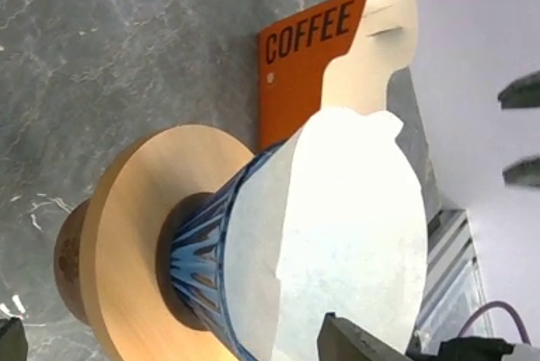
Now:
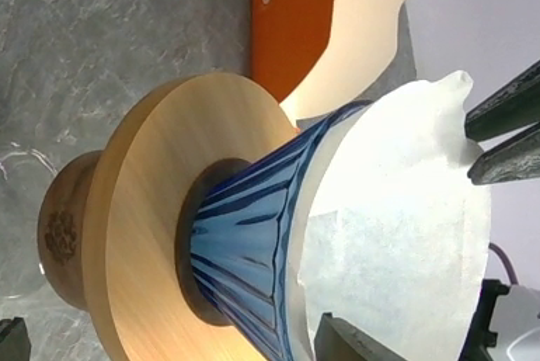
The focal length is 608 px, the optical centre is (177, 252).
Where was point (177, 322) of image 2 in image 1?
[159, 323]
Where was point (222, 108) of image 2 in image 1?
[198, 153]
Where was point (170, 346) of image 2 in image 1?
[153, 343]
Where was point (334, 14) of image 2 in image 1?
[323, 88]
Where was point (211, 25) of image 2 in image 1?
[221, 102]
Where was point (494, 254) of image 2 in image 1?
[521, 322]
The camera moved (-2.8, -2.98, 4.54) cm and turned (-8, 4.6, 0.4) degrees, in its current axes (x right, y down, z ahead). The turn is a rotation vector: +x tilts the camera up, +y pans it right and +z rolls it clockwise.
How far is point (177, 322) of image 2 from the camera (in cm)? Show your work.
Same point in image 1: (159, 323)
Lens distortion: small
Corrected for the turn = (159, 323) rotated by (8, -4.6, -0.4) degrees = (110, 238)
Disparity in y = 238 - 322 = -84 px
Pixels from centre = 238 - 252 = -14 px
Depth = (focal length × move down - pixels from centre × move ahead) / disparity = (608 × (-2.98) - (-14) × 4.54) / (-84) = (-1811.84 - (-63.56)) / (-84) = -1748.28 / (-84) = 20.8 cm
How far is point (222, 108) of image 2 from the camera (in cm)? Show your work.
Same point in image 1: (198, 153)
Lens distortion: small
Corrected for the turn = (198, 153) rotated by (8, -4.6, -0.4) degrees = (148, 63)
Disparity in x = 148 - 222 = -74 px
Pixels from centre = 148 - 177 = -29 px
Depth = (focal length × move right - pixels from centre × move ahead) / disparity = (608 × (-2.8) - (-29) × 4.54) / (-74) = (-1702.4 - (-131.66)) / (-74) = -1570.74 / (-74) = 21.2 cm
